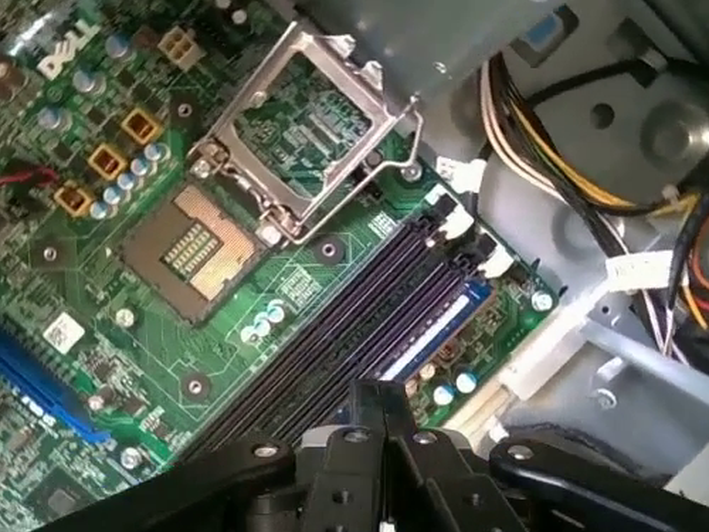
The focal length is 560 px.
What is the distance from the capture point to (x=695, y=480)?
0.190m

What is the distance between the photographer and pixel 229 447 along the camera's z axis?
0.107 metres

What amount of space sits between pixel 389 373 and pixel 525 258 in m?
0.077

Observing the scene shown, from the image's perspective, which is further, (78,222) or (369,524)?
(78,222)

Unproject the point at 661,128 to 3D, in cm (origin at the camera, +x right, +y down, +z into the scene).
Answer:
(12.4, -5.6, 22.6)

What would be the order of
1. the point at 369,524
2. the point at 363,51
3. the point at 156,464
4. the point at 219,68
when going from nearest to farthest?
the point at 369,524, the point at 363,51, the point at 219,68, the point at 156,464

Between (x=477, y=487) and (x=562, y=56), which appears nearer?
(x=477, y=487)

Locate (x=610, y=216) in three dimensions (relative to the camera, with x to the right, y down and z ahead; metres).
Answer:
(0.101, -0.020, 0.223)

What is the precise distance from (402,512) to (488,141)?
147 mm

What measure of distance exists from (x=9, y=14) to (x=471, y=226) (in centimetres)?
18.7

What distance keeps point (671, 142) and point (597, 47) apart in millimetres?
49

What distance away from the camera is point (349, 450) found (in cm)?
10.9

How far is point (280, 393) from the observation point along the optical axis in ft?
0.709

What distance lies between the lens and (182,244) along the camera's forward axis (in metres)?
0.210

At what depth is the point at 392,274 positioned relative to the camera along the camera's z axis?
21.2 centimetres

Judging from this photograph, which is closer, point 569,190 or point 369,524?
point 369,524

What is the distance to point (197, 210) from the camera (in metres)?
0.207

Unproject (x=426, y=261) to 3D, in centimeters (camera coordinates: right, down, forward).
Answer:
(2.7, -0.2, 21.1)

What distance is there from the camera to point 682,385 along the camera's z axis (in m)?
0.161

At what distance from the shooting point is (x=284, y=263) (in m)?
0.214

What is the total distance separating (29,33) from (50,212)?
0.066 meters

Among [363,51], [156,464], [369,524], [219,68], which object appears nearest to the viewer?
[369,524]

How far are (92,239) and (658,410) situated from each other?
0.243 meters
